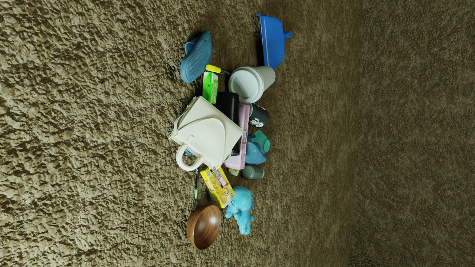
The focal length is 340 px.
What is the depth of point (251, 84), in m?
1.18
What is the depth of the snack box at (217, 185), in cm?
116.6
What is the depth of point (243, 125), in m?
1.18
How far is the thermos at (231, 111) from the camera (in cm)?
114.3
